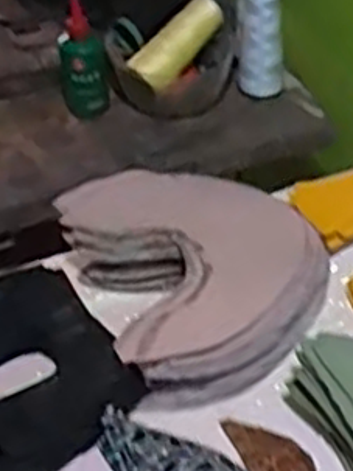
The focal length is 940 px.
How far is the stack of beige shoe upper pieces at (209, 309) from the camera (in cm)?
73.8
